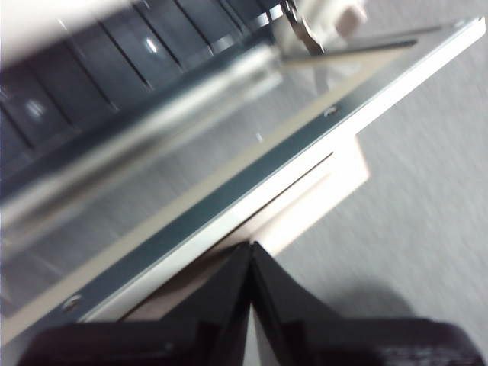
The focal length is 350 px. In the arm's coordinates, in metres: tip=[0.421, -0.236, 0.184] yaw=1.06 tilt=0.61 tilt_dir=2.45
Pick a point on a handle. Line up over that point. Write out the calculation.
Handle: at (320, 191)
Going straight down, the gripper lands at: (226, 267)
Gap right in the image ≈ 0.035 m
Gap up in the image ≈ 0.034 m
Image right, in the arm's axes = (cos(yaw), sin(yaw)) = (cos(1.06), sin(1.06)) = (0.489, 0.872)
Image up, in the arm's axes = (-sin(yaw), cos(yaw)) = (-0.872, 0.489)
Move = gap right × image right + gap up × image up = 0.035 × (0.489, 0.872) + 0.034 × (-0.872, 0.489) = (-0.013, 0.047) m
New position = tip + move = (0.421, -0.236) + (-0.013, 0.047) = (0.408, -0.189) m
Distance to move = √((-0.013)² + 0.047²) = 0.049 m
Already lined up (within 0.02 m)? 0.049 ≥ 0.02, so no
